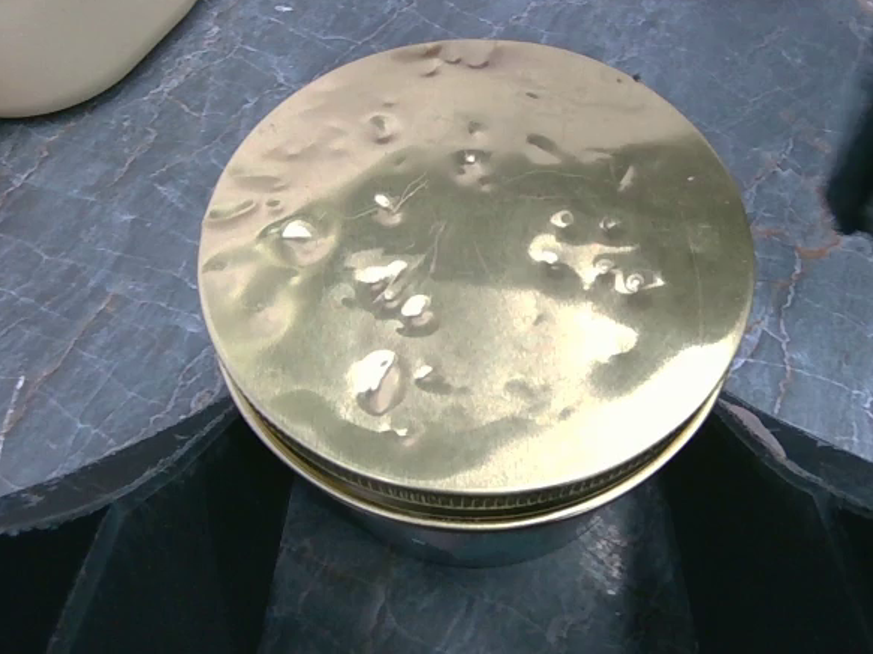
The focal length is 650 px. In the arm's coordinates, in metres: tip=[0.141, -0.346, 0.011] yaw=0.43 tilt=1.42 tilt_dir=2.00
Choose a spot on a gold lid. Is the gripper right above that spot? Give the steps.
Gold lid: pixel (479, 261)
Going straight down, the gripper lands at: (479, 377)
Error right in the picture ≈ 0.001 m
Error up in the picture ≈ -0.010 m, ignoring height (the point only appears above the landing spot because of the viewpoint)
Picture right, in the arm's axes = (cos(yaw), sin(yaw)) = (cos(0.43), sin(0.43)) = (0.909, 0.417)
Picture up, in the arm's axes = (-sin(yaw), cos(yaw)) = (-0.417, 0.909)
Move = error right × picture right + error up × picture up = 0.001 × (0.909, 0.417) + (-0.010) × (-0.417, 0.909) = (0.005, -0.009) m
Target = tip + move = (0.141, -0.346) + (0.005, -0.009) = (0.146, -0.355) m
Length of the move = √(0.005² + (-0.009)²) = 0.010 m
Lined up (within 0.02 m)? 0.010 < 0.02, so yes
